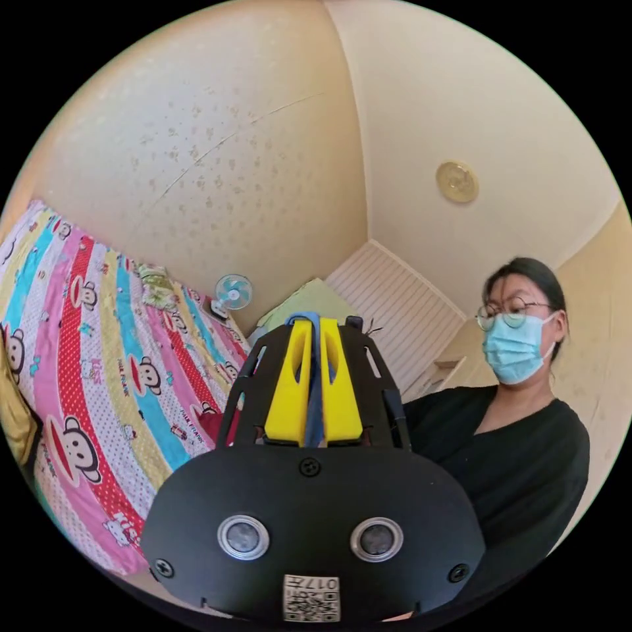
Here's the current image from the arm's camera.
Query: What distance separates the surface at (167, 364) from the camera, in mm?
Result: That's 671 millimeters.
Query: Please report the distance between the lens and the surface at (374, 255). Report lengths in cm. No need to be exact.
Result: Looks like 248 centimeters.
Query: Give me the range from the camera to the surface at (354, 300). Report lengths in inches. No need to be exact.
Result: Depth: 94 inches.
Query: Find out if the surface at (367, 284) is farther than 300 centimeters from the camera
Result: No.
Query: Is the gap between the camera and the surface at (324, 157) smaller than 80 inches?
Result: Yes.
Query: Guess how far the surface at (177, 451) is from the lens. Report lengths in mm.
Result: Approximately 419 millimeters.
